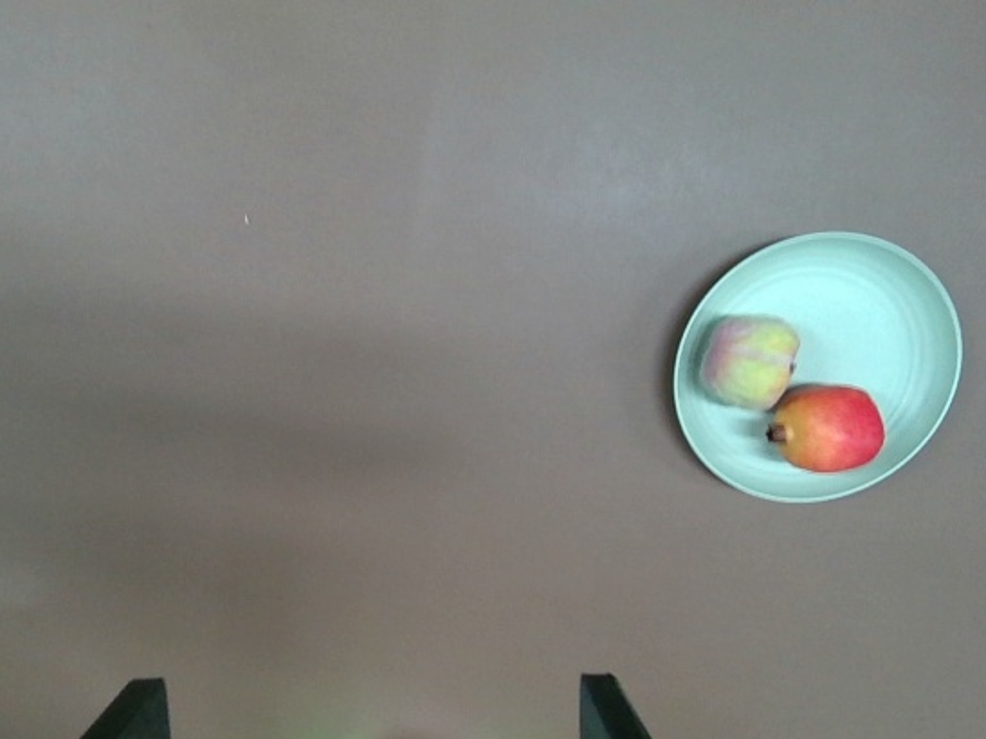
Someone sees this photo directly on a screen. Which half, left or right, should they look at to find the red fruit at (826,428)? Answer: Right.
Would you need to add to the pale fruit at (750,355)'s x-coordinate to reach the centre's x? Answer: No.
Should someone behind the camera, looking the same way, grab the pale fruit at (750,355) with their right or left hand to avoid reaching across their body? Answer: Right.
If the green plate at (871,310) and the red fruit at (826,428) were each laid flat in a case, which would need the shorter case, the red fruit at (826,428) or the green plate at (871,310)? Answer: The red fruit.
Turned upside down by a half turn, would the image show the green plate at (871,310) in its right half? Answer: No.
